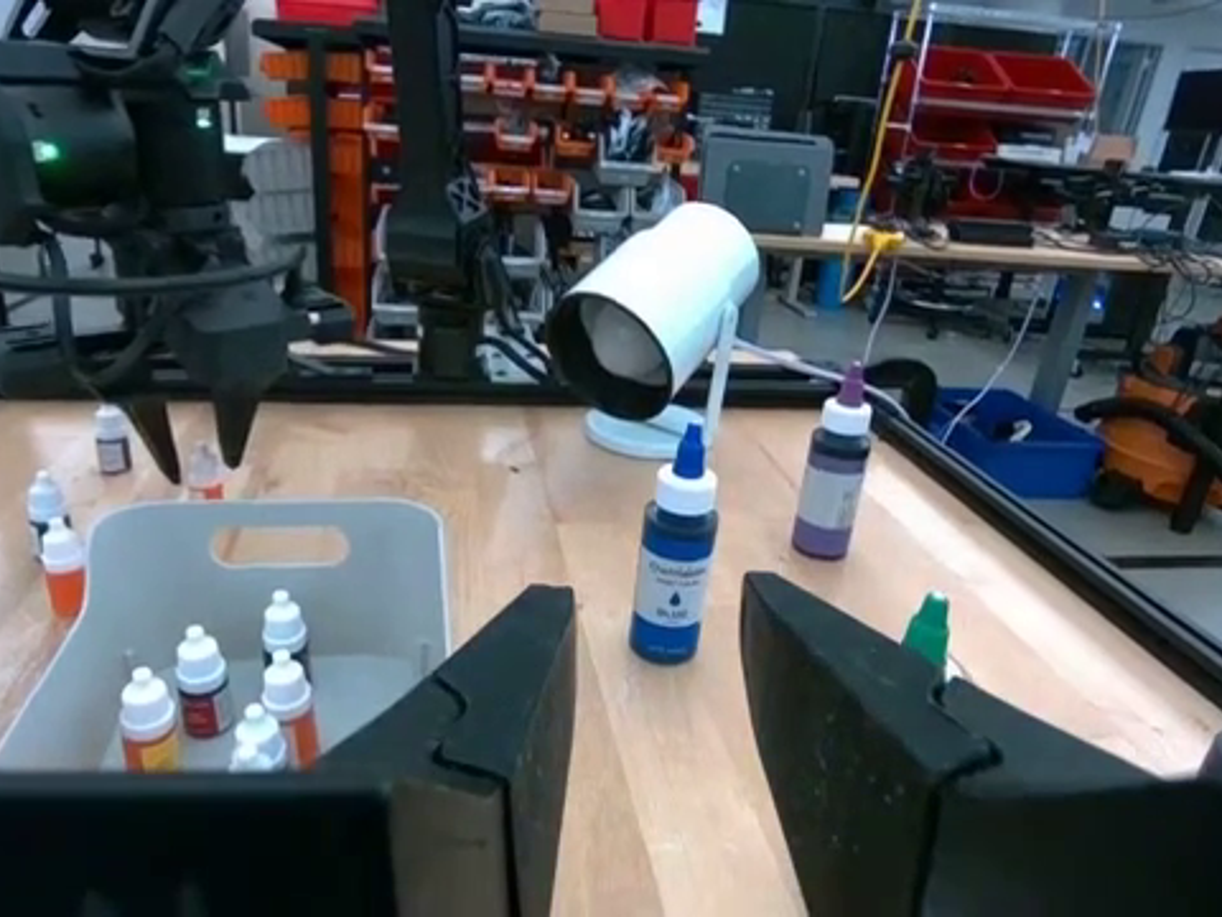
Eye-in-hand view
Which side, right or left, should the arm veer to deliberately nudge the purple bottle located at (833,482)? Right.
If pixels are streamed from the bottom row upward, does the white cap located at (148,701) arrive after the orange bottle located at (62,559)? No.
In a 1x2 grid whose cells are indexed by increasing x, which cell contains the orange bottle located at (62,559), column 1 or column 0? Column 0.
Is it true that the purple bottle located at (833,482) is anywhere but the right half of the image? No.
If your eyes travel down the frame, which of the orange bottle located at (62,559) or the white cap located at (148,701) is the final one they meet? The white cap.
In standard image pixel coordinates, would the check x(the blue bottle located at (681,518)) > x(the white cap located at (148,701)) pass? Yes.
